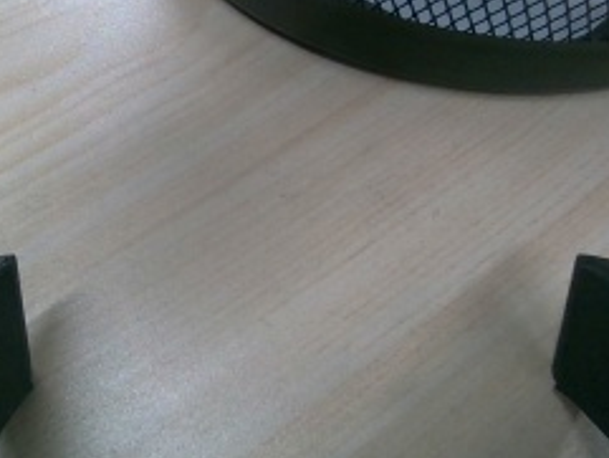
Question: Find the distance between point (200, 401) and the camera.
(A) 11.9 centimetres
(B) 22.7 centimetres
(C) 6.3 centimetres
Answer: (A) 11.9 centimetres

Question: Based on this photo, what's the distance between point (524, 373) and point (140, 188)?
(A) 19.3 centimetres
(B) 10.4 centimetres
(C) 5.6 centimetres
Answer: (B) 10.4 centimetres

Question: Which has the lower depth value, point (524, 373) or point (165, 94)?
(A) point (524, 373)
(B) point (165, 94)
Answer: (A) point (524, 373)

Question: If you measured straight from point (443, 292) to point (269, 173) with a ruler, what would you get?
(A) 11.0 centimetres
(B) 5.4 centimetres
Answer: (B) 5.4 centimetres

